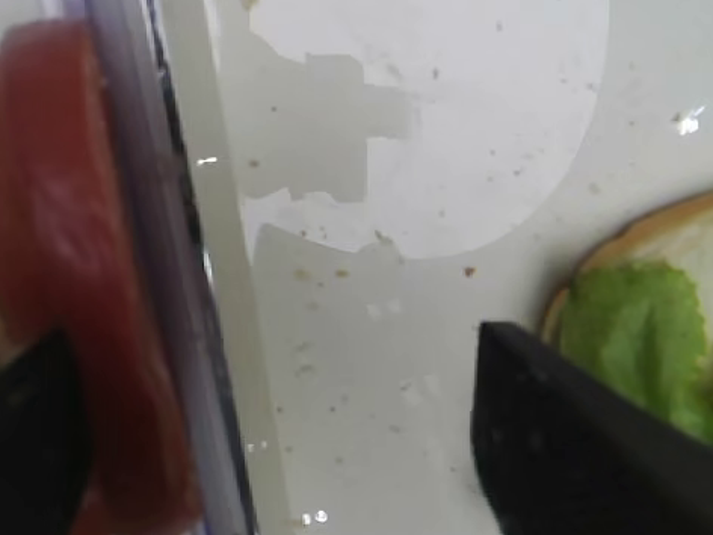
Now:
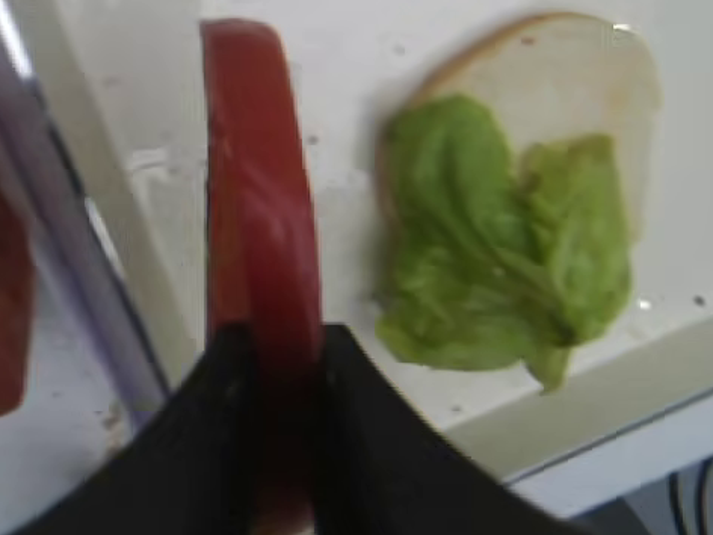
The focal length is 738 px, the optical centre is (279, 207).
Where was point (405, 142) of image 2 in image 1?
[592, 309]
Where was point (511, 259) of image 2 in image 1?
hidden
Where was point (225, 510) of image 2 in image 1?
on the gripper
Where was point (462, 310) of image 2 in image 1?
hidden
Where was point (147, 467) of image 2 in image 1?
on the gripper
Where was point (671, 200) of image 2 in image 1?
out of view
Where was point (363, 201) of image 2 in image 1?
hidden
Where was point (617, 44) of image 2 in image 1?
out of view
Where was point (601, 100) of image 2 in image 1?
out of view
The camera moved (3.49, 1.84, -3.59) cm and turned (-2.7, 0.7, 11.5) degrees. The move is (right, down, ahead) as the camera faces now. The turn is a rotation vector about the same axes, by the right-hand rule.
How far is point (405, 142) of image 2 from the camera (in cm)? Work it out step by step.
Match in image 1: (592, 309)
Lens distortion: small
Without the rotation = (592, 309) rotated by (2.7, -0.7, -11.5) degrees = (591, 211)
Shift in x = 591 − 405 = 186 px
Pixels from centre = 591 − 279 = 312 px
Depth = (focal length × move right − pixels from centre × move ahead) ÷ shift = (738 × 3.49 − 312 × (-3.59)) ÷ 186 = (2575.62 − (-1120.08)) ÷ 186 = 3695.7 ÷ 186 = 19.9 cm
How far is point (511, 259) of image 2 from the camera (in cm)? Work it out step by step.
Match in image 1: hidden, so can't triangulate
Depth by eye ≈ 19.4 cm
